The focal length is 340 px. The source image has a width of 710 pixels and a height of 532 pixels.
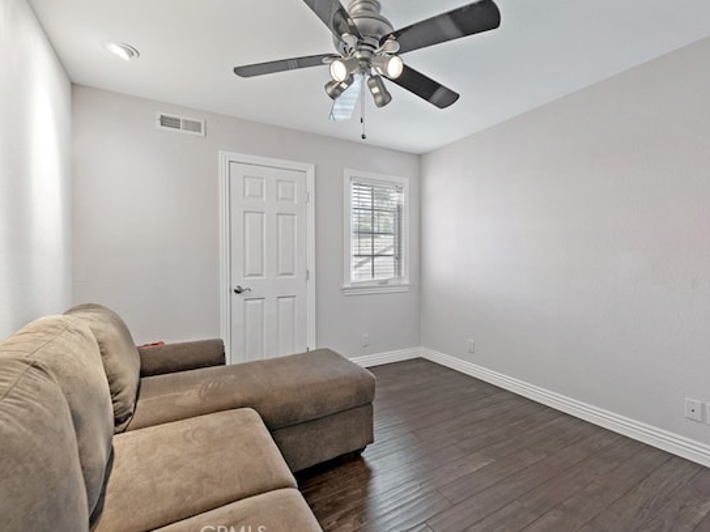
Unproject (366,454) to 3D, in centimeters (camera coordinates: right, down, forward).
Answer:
(8, 119, 214)

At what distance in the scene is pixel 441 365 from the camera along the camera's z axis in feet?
12.8

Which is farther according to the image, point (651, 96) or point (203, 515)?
point (651, 96)

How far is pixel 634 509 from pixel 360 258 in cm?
291

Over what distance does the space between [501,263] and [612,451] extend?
5.51ft

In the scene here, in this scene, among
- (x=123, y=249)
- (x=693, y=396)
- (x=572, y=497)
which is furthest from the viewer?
(x=123, y=249)

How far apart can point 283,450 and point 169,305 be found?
5.81 feet

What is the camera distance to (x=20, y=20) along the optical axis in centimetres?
165

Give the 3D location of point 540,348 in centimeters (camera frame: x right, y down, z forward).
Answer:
(163, 72, 293)

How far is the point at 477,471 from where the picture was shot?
1956 mm

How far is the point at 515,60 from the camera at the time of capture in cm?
223

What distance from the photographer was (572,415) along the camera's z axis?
8.70 feet

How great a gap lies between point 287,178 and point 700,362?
3.45 metres

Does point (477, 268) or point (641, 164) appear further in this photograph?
point (477, 268)

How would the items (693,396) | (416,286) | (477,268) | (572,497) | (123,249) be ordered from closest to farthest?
(572,497)
(693,396)
(123,249)
(477,268)
(416,286)

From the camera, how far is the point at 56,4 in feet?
5.84

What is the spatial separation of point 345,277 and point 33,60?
280 centimetres

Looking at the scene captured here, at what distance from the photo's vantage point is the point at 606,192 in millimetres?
2478

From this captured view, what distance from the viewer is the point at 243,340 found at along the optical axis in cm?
322

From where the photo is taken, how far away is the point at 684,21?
6.12ft

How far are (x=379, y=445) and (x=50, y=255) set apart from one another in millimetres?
2379

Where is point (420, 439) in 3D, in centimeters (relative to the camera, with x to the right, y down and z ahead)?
(45, 119, 230)

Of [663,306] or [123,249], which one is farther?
[123,249]
